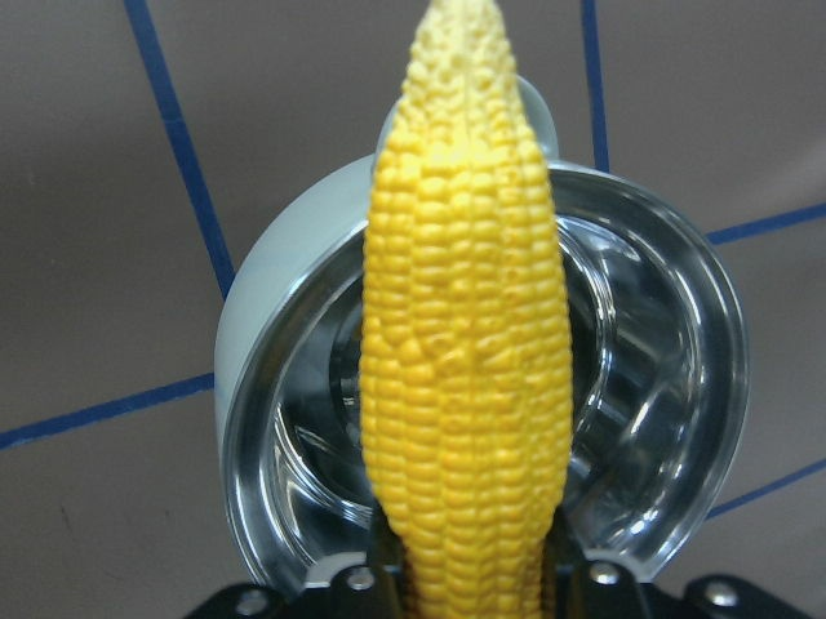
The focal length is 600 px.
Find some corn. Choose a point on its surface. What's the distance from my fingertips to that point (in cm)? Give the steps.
Where the fingertips would meet: pixel (462, 525), depth ≈ 16.0 cm
Corn: pixel (466, 379), depth ≈ 11.8 cm
Forward = object depth − fingertip depth = 11.8 − 16.0 = -4.2 cm
Right of the fingertips ≈ -0.2 cm
Down from the fingertips ≈ -4.4 cm
Distance = √(forward² + right² + down²) = √((-4.2)² + (-0.2)² + (-4.4)²) = 6.1 cm
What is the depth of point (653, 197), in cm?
23.6
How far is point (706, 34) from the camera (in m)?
0.366
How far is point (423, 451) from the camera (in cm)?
12.4
